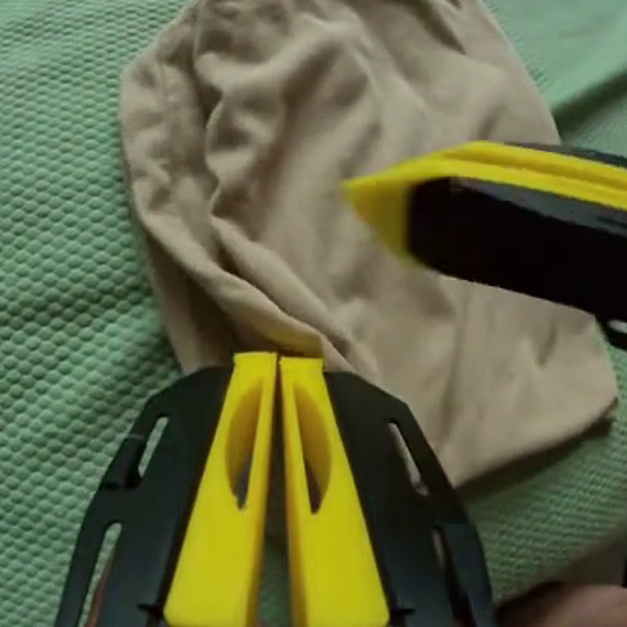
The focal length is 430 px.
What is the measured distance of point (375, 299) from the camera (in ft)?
0.693

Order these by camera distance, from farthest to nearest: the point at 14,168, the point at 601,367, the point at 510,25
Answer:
the point at 510,25 > the point at 601,367 > the point at 14,168

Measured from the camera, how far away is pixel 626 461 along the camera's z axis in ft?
0.806

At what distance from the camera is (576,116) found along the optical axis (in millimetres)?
306

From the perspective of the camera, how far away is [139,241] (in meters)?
0.193

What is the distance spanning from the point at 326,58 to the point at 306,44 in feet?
0.041

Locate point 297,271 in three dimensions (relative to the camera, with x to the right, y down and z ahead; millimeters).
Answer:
(-7, -19, 194)

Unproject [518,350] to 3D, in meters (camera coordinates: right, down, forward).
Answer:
(0.121, 0.019, 0.237)

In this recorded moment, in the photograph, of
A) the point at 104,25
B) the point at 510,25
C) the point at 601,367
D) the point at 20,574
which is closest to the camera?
the point at 20,574

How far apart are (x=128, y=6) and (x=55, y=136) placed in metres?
0.109

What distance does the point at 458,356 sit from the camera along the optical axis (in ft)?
0.737

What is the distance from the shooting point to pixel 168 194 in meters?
0.188

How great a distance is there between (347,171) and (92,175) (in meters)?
0.126

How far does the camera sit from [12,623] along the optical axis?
0.142 metres

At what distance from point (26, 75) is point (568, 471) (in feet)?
1.307

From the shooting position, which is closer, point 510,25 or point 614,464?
point 614,464

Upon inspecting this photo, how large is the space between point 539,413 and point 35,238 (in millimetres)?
287

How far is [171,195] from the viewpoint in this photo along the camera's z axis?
0.188 meters

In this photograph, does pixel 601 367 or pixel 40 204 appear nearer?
pixel 40 204

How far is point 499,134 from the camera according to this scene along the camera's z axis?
9.87 inches

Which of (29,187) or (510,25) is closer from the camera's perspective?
(29,187)

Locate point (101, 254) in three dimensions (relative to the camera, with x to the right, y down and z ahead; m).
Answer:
(-0.099, -0.030, 0.187)

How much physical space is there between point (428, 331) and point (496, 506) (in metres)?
0.108
